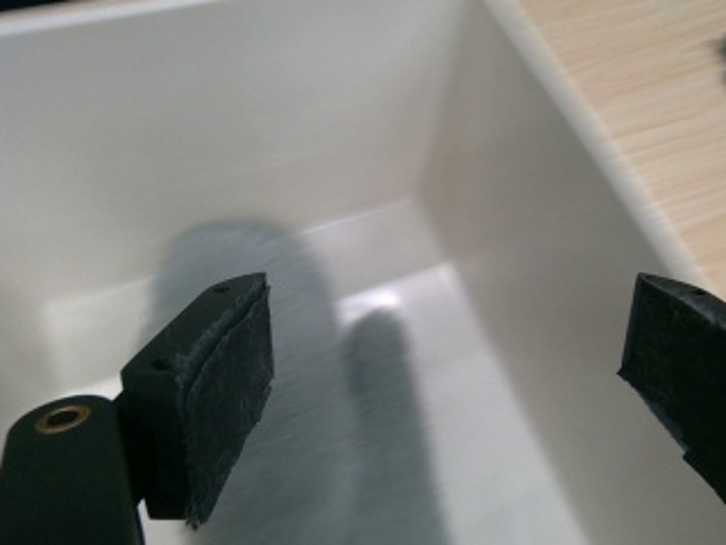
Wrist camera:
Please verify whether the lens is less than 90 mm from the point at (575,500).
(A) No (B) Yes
A
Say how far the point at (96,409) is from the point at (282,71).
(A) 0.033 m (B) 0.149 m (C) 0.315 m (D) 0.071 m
B
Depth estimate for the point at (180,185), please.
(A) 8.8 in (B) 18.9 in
A
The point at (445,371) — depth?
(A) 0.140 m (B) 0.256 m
B
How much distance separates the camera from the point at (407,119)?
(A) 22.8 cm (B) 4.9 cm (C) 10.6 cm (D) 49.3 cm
A
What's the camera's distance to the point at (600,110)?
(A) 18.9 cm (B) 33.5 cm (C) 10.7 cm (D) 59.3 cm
B
